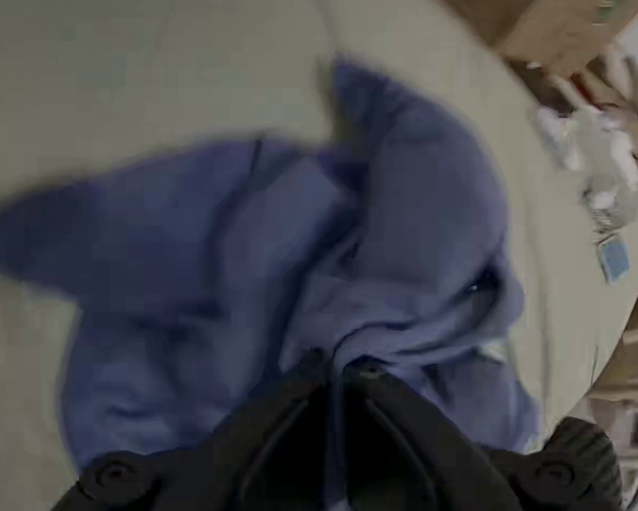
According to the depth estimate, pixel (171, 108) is 24 centimeters from the camera.
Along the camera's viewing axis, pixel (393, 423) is 7 centimeters out.
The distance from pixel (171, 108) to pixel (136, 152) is 6 centimeters.
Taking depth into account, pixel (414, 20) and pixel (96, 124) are 52 centimeters apart.
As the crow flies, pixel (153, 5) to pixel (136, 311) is 40 centimeters.
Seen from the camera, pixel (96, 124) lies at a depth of 21 centimeters.
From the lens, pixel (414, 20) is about 42 centimeters away.
